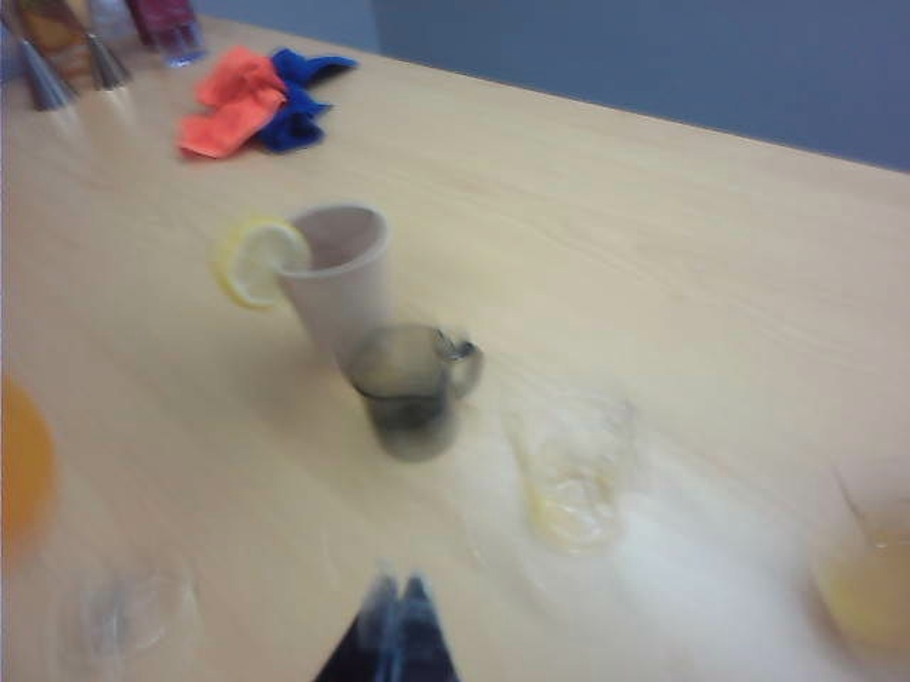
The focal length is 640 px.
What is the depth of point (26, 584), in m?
0.33
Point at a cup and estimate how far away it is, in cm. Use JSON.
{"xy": [339, 297], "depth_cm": 37.4}
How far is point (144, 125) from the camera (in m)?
0.68
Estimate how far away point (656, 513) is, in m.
0.32
